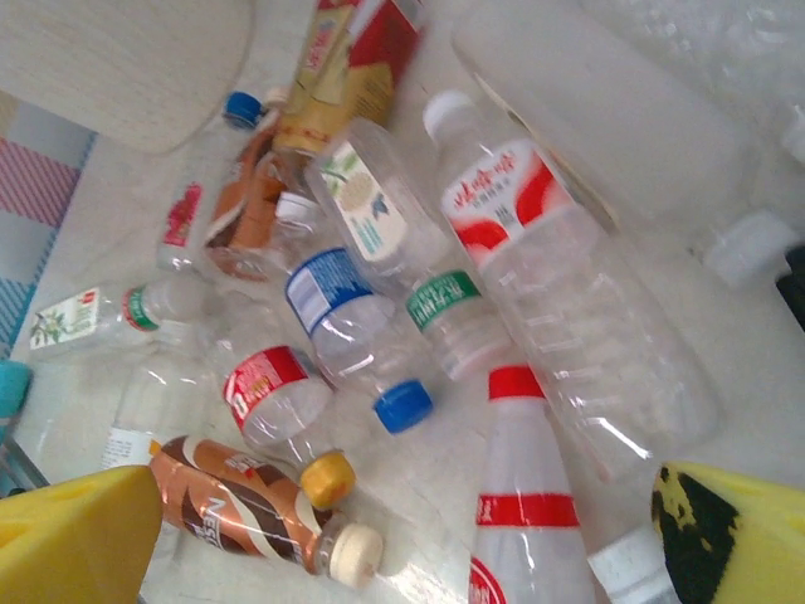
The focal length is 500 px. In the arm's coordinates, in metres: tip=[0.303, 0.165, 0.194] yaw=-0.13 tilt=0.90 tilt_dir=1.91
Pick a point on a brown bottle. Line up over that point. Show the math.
Brown bottle: pixel (228, 497)
Spot straight below the gripper: (589, 473)
Gap right in the image ~ -0.201 m
Gap up in the image ~ -0.013 m
Image right, in the arm's axes = (cos(yaw), sin(yaw)) = (cos(-0.13), sin(-0.13)) = (0.992, -0.130)
Image up, in the arm's axes = (-sin(yaw), cos(yaw)) = (0.130, 0.992)
Move = gap right * image right + gap up * image up = -0.201 * (0.992, -0.130) + (-0.013) * (0.130, 0.992) = (-0.201, 0.013) m
Target = tip + move = (0.303, 0.165) + (-0.201, 0.013) = (0.102, 0.178) m
Length of the move = sqrt((-0.201)**2 + 0.013**2) = 0.201 m
Lined up before the move (within 0.02 m)? 0.201 >= 0.02, so no
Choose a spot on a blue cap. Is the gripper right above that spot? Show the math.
Blue cap: pixel (406, 403)
Spot straight below the gripper: (589, 473)
Gap right in the image ~ -0.085 m
Gap up in the image ~ 0.037 m
Image right, in the arm's axes = (cos(yaw), sin(yaw)) = (cos(-0.13), sin(-0.13)) = (0.992, -0.130)
Image up, in the arm's axes = (-sin(yaw), cos(yaw)) = (0.130, 0.992)
Move = gap right * image right + gap up * image up = -0.085 * (0.992, -0.130) + 0.037 * (0.130, 0.992) = (-0.080, 0.048) m
Target = tip + move = (0.303, 0.165) + (-0.080, 0.048) = (0.223, 0.213) m
Length of the move = sqrt((-0.080)**2 + 0.048**2) = 0.093 m
Lined up (within 0.02 m)? 0.093 >= 0.02, so no
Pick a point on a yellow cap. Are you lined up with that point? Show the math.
Yellow cap: pixel (328, 478)
Spot straight below the gripper: (589, 473)
Gap right in the image ~ -0.133 m
Gap up in the image ~ -0.002 m
Image right, in the arm's axes = (cos(yaw), sin(yaw)) = (cos(-0.13), sin(-0.13)) = (0.992, -0.130)
Image up, in the arm's axes = (-sin(yaw), cos(yaw)) = (0.130, 0.992)
Move = gap right * image right + gap up * image up = -0.133 * (0.992, -0.130) + (-0.002) * (0.130, 0.992) = (-0.132, 0.015) m
Target = tip + move = (0.303, 0.165) + (-0.132, 0.015) = (0.171, 0.180) m
Length of the move = sqrt((-0.132)**2 + 0.015**2) = 0.133 m
Lined up (within 0.02 m)? 0.133 >= 0.02, so no
